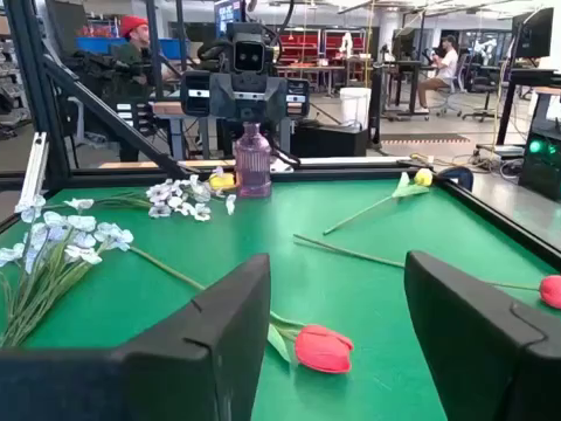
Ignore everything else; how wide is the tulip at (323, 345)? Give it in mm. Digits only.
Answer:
32
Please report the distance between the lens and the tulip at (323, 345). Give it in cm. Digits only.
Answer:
29.8
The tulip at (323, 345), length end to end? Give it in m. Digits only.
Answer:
0.046
